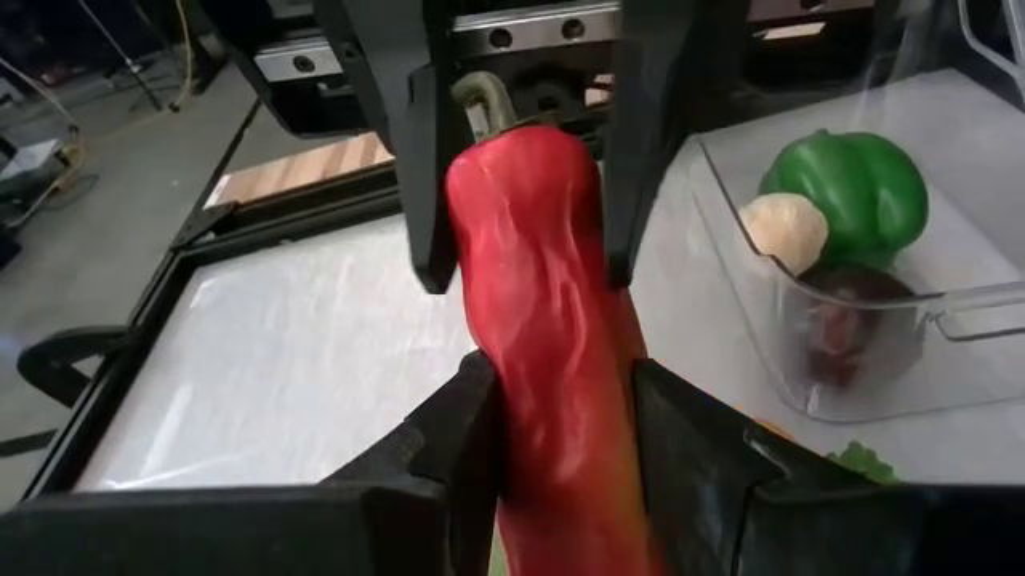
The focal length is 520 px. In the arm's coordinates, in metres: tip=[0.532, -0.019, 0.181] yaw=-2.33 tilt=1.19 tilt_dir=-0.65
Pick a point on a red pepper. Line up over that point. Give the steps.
Red pepper: at (553, 322)
Where the gripper would land: (565, 383)
Error right in the image ≈ 0.001 m
Error up in the image ≈ -0.001 m
Image right, in the arm's axes = (cos(yaw), sin(yaw)) = (cos(-2.33), sin(-2.33)) = (-0.688, -0.725)
Image up, in the arm's axes = (-sin(yaw), cos(yaw)) = (0.725, -0.688)
Move = error right × image right + error up × image up = 0.001 × (-0.688, -0.725) + (-0.001) × (0.725, -0.688) = (-0.001, 0.000) m
Goal = tip + move = (0.532, -0.019) + (-0.001, 0.000) = (0.531, -0.019) m
Length of the move = √((-0.001)² + 0.000²) = 0.001 m
Lined up to begin with (within 0.02 m)? 0.001 < 0.02, so yes
